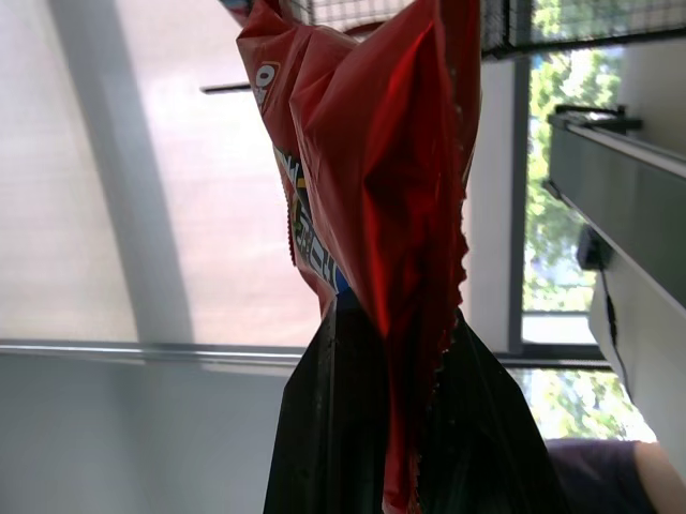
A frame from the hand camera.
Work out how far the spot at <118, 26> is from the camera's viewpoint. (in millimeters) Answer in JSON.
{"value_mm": 862}
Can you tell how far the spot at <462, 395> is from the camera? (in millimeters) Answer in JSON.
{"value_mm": 65}
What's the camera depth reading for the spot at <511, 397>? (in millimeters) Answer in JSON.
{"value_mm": 66}
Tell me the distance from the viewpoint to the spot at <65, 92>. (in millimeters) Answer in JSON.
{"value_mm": 934}
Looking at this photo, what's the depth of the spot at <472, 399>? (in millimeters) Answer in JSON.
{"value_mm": 64}
